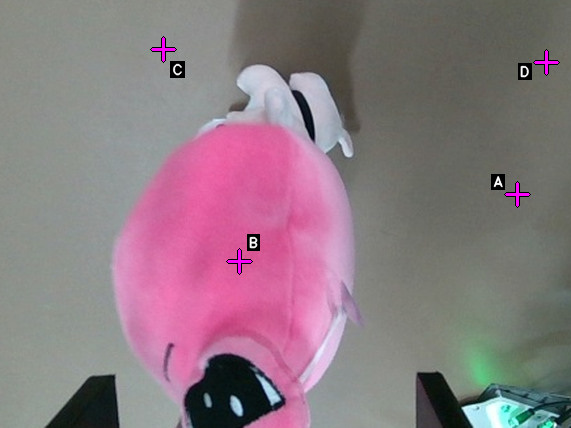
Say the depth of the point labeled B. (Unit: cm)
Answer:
26.0
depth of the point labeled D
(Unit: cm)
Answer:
51.8
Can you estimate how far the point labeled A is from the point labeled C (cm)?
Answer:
45.7
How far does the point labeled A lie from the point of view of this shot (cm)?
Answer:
62.8
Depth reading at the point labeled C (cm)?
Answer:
52.2
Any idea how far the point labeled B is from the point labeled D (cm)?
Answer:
43.6
